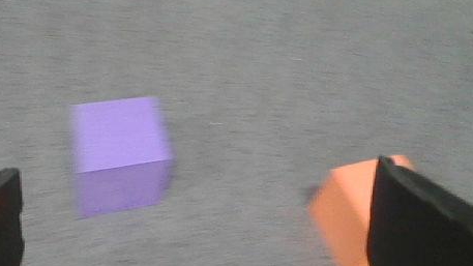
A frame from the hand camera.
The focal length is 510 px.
Q: Turning the camera which way, right or left, would fail to move the purple block @ x=119, y=153 toward the centre of the frame?
A: right
Q: If a scanner bar swept this photo starting at its right side, which would it pass over sooner, the purple block @ x=119, y=153 or the orange block @ x=350, y=214?
A: the orange block
Q: Placing a thin print of this photo face down on a lightbox and looking down through the paper, which side would the orange block @ x=350, y=214 appear on: right or left?
A: left
Q: If the screen darkens row by row starting at the top, which of the orange block @ x=350, y=214 or the purple block @ x=119, y=153 goes dark first?
A: the purple block
